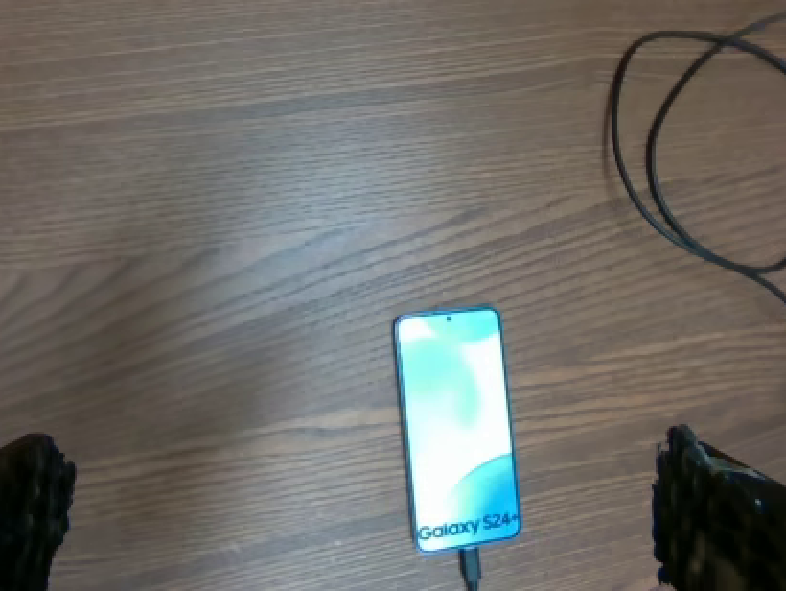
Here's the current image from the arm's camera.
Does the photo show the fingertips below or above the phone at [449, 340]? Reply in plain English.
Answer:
In the photo, the fingertips are below the phone at [449, 340].
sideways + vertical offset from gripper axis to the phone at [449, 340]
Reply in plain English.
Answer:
Move the gripper 5.5 centimeters to the right and 17.1 centimeters down.
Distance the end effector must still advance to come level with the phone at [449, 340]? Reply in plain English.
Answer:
I'd say 28.2 centimeters.
